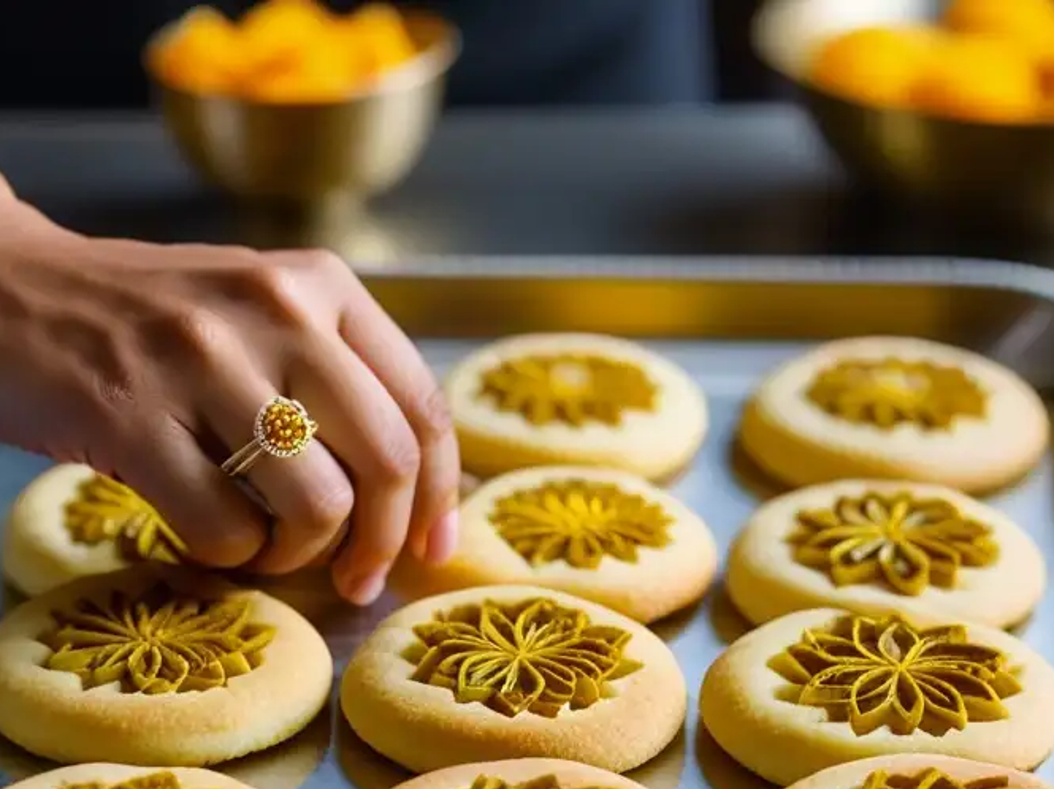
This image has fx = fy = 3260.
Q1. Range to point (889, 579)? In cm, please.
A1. 76.0

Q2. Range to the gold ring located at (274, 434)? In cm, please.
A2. 70.5

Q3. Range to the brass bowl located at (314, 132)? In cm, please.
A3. 91.0

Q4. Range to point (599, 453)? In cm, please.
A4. 82.1

